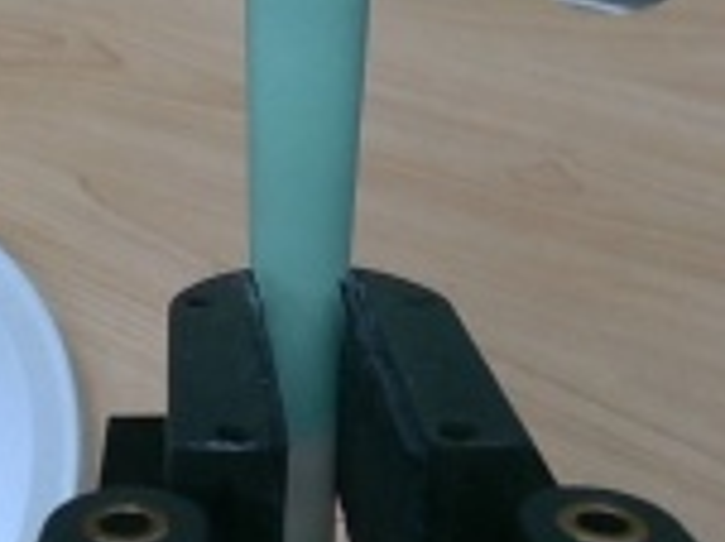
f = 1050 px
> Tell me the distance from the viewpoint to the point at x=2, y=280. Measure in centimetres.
28.2 cm
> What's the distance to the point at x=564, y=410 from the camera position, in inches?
10.6 in
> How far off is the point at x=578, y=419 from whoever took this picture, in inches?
10.6 in
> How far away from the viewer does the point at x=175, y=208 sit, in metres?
0.311 m
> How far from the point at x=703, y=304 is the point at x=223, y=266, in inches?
5.1 in
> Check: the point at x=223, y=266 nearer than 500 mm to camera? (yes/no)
yes
